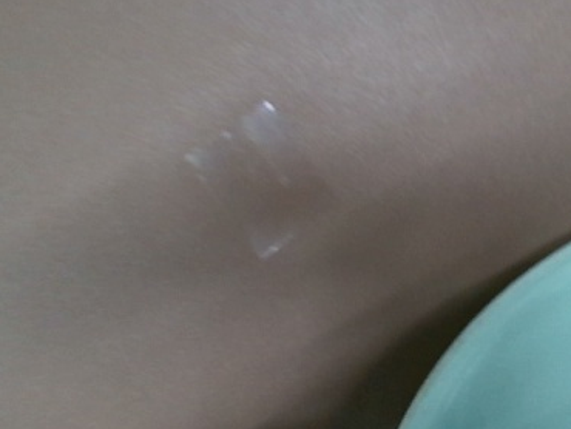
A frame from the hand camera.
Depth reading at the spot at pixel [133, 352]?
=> 15.0 cm
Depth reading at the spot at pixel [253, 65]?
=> 14.0 cm
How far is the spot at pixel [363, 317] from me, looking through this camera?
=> 14.4 cm
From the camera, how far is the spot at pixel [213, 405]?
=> 15.0 cm
